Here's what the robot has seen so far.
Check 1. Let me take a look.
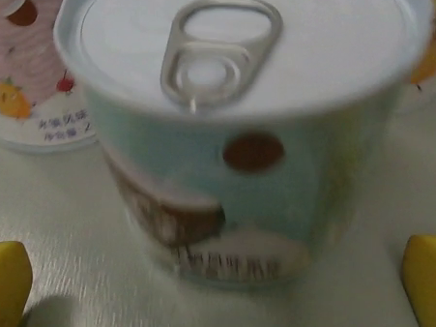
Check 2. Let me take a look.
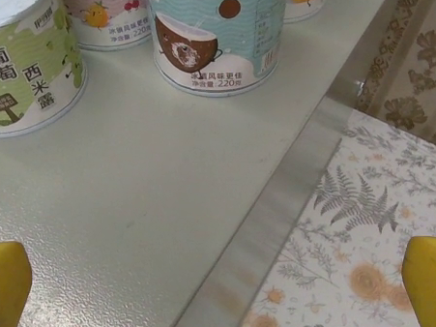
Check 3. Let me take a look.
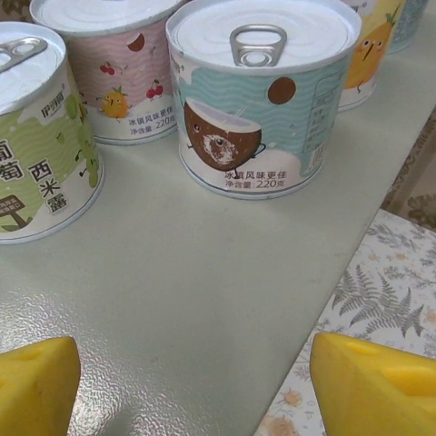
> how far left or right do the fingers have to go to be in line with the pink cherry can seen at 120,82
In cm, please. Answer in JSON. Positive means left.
{"left_cm": 3.3}
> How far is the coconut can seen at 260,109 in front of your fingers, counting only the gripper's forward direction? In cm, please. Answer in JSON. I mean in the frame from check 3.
{"value_cm": 6.2}
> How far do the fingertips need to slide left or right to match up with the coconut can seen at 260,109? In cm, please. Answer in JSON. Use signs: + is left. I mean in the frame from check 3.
{"left_cm": -2.5}
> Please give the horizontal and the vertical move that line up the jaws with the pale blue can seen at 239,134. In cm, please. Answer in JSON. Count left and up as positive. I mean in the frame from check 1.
{"left_cm": -0.3, "up_cm": 4.5}
